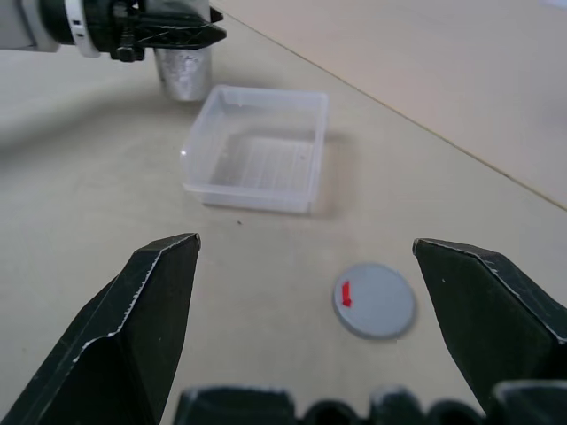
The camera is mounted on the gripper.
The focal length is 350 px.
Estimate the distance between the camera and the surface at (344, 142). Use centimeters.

It's about 31.1 centimetres away.

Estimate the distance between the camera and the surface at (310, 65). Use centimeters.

It's about 39.7 centimetres away.

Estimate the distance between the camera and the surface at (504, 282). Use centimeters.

It's about 6.8 centimetres away.

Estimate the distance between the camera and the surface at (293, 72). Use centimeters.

It's about 38.8 centimetres away.

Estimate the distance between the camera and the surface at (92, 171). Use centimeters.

It's about 29.3 centimetres away.

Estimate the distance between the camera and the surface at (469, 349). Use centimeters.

It's about 7.8 centimetres away.

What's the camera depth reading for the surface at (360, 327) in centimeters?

I'd estimate 20.3 centimetres.

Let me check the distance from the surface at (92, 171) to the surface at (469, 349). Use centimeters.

30.1 centimetres or so.

